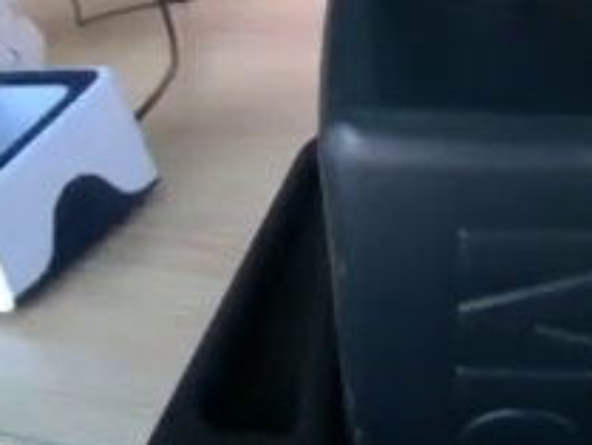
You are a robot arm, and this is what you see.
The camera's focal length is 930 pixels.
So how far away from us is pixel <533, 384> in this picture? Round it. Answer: In camera coordinates, pixel <533, 384> has a depth of 7 centimetres.
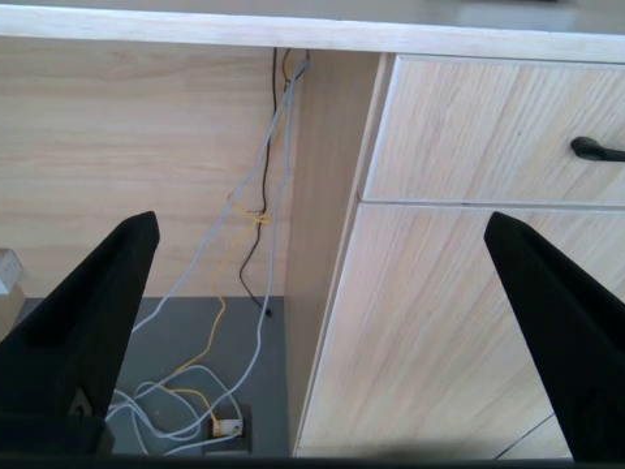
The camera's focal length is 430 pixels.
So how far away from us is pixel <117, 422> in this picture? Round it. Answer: In camera coordinates, pixel <117, 422> has a depth of 101 centimetres.
